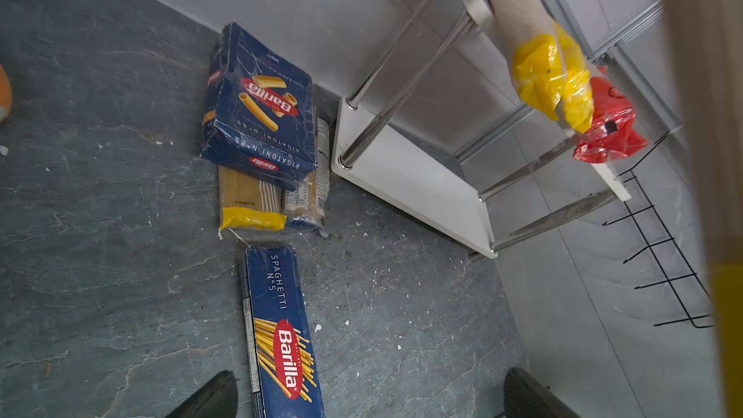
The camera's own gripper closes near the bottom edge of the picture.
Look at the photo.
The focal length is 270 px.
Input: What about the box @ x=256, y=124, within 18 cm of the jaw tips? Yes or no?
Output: no
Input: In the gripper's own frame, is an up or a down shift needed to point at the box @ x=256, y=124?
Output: up
